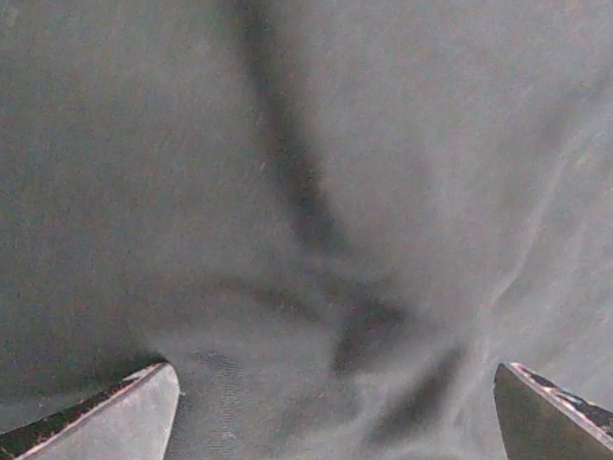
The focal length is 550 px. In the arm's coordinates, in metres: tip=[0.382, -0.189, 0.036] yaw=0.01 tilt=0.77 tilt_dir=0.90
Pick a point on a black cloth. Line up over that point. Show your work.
Black cloth: at (339, 191)
Spot straight below the gripper: (296, 351)
Error right in the picture ≈ 0.015 m
Error up in the picture ≈ 0.046 m
Picture right, in the arm's axes = (cos(yaw), sin(yaw)) = (cos(0.01), sin(0.01)) = (1.000, 0.010)
Picture up, in the arm's axes = (-sin(yaw), cos(yaw)) = (-0.010, 1.000)
Move = error right × picture right + error up × picture up = 0.015 × (1.000, 0.010) + 0.046 × (-0.010, 1.000) = (0.015, 0.046) m
New position = tip + move = (0.382, -0.189) + (0.015, 0.046) = (0.397, -0.143) m
Length of the move = √(0.015² + 0.046²) = 0.048 m
Lined up already (within 0.02 m)? 0.048 ≥ 0.02, so no
